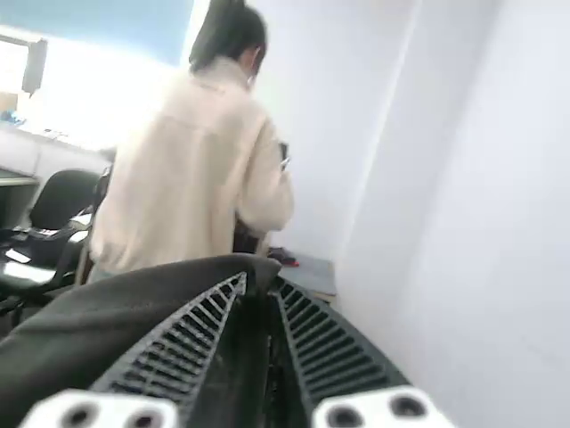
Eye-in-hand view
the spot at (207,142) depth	93.9 cm
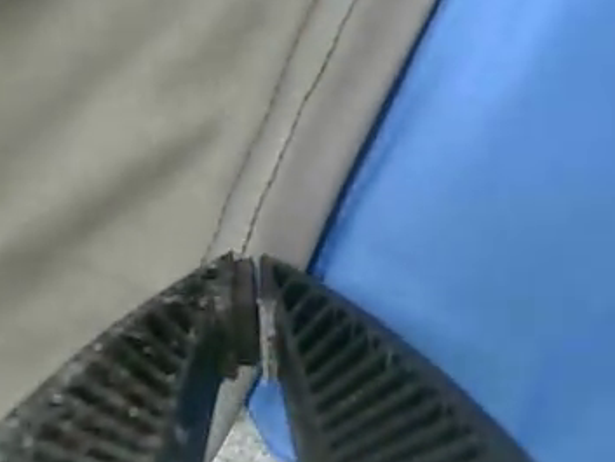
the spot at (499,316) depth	14.5 cm
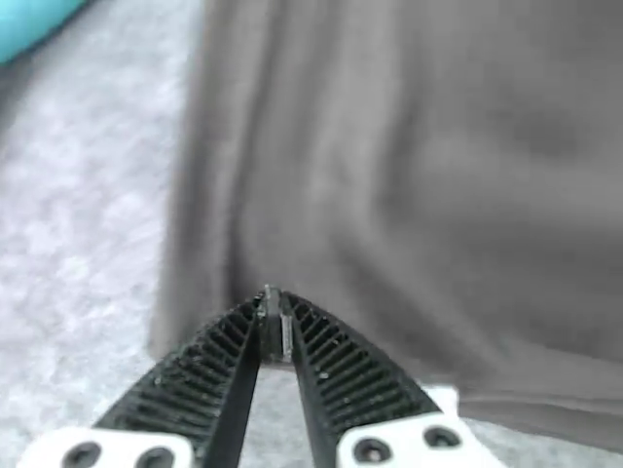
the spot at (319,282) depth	13.2 cm
